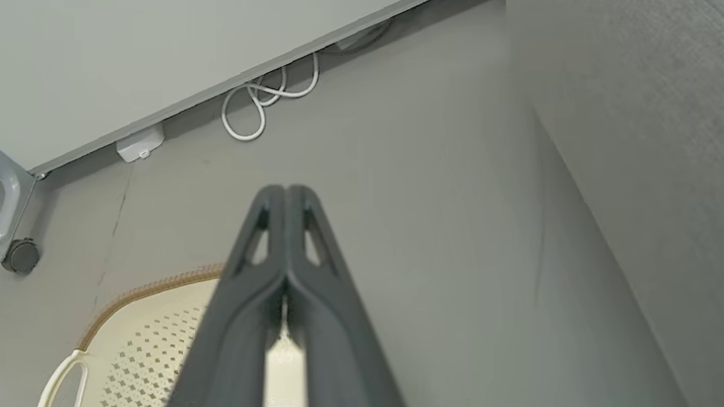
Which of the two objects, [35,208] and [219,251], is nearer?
[219,251]

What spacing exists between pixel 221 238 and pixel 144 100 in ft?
0.992

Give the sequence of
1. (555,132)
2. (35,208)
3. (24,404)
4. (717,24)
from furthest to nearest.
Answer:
1. (35,208)
2. (24,404)
3. (555,132)
4. (717,24)

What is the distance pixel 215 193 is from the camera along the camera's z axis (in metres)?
0.780

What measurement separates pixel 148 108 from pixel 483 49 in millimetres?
565

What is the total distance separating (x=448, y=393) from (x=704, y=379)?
25.8 centimetres

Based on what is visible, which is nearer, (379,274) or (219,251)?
(379,274)

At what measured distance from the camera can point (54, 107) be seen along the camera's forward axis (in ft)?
2.577

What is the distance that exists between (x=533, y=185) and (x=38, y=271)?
822mm

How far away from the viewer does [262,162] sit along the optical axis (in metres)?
0.781

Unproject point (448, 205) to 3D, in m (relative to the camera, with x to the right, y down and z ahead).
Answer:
(0.102, 0.002, 0.628)

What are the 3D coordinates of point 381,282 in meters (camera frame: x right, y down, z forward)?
(0.020, 0.093, 0.596)

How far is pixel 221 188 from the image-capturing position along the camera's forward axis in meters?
0.781

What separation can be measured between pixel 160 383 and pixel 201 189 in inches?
13.09

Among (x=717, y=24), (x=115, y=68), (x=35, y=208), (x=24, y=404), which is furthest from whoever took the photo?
(x=35, y=208)

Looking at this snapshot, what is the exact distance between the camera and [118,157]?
93.7 centimetres

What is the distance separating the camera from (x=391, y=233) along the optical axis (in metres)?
0.631

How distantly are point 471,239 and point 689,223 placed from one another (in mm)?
340

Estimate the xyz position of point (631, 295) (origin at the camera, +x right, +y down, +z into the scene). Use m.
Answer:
(0.250, 0.086, 0.505)

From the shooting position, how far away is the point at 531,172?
2.027 ft

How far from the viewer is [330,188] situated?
0.703 m

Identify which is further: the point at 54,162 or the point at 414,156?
the point at 54,162

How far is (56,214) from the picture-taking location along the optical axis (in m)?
0.900
